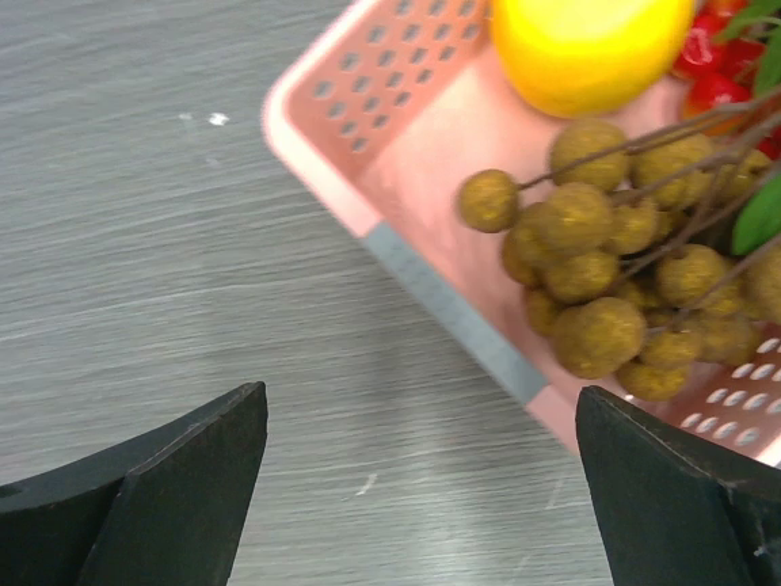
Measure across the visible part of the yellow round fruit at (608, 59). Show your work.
Actual span ≈ 6.9 cm
Opposite edges: (499, 59), (675, 59)
Span in pixels = 675 − 499 = 176 px
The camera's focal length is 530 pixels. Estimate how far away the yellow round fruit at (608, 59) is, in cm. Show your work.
Depth = focal length × actual span ÷ span in pixels = 530 × 6.9 ÷ 176 = 20.8 cm
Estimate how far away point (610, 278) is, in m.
0.180
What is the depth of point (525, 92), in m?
0.227
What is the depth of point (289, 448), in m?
0.268
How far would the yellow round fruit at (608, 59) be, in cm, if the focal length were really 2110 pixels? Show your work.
Depth = focal length × actual span ÷ span in pixels = 2110 × 6.9 ÷ 176 = 82.7 cm
